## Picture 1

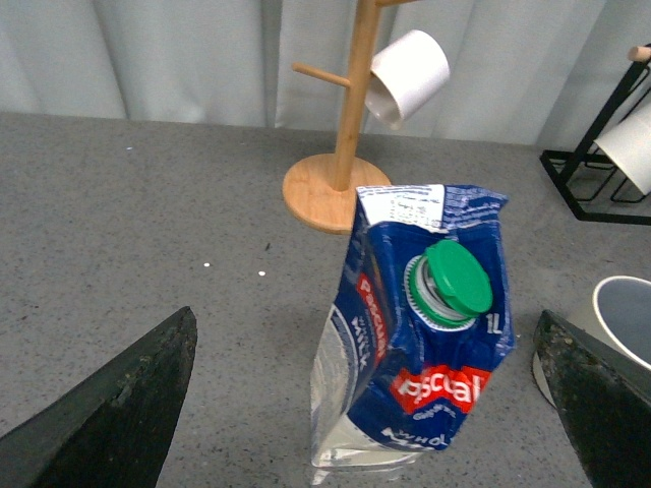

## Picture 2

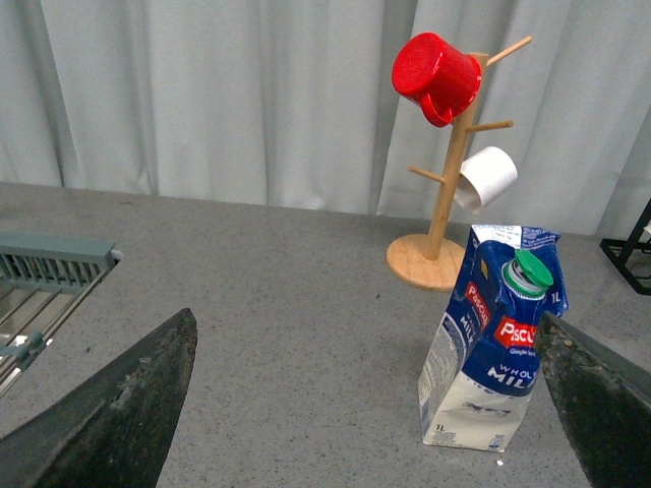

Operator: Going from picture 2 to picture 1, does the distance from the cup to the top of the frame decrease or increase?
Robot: decrease
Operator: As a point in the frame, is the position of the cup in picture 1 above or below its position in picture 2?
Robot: above
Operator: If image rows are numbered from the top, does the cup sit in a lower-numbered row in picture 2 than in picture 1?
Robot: no
